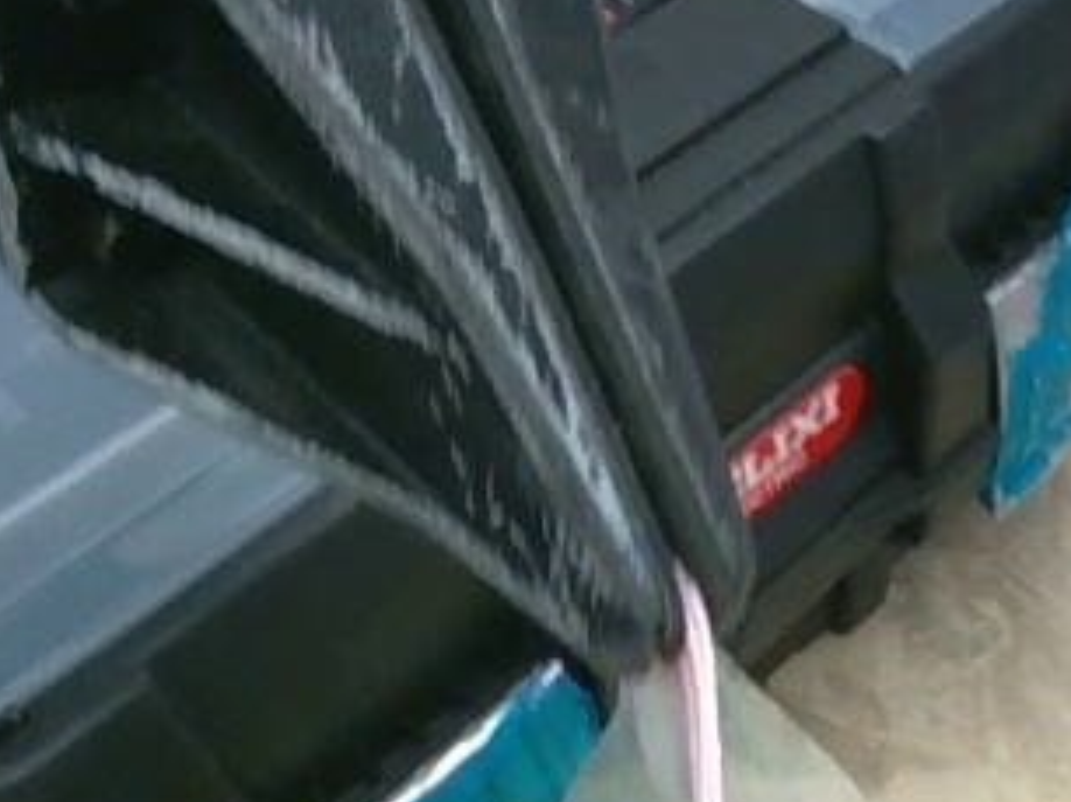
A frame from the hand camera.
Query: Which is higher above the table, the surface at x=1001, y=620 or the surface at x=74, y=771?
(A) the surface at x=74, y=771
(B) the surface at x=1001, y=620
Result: A
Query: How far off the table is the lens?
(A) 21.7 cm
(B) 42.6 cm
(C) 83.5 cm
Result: B
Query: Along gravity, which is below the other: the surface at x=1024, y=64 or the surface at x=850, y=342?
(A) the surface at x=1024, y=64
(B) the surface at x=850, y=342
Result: B
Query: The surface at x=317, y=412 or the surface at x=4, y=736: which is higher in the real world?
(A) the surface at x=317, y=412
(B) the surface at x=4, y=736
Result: A
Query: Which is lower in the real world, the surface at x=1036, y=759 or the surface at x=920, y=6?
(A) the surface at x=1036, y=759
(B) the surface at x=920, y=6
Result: A
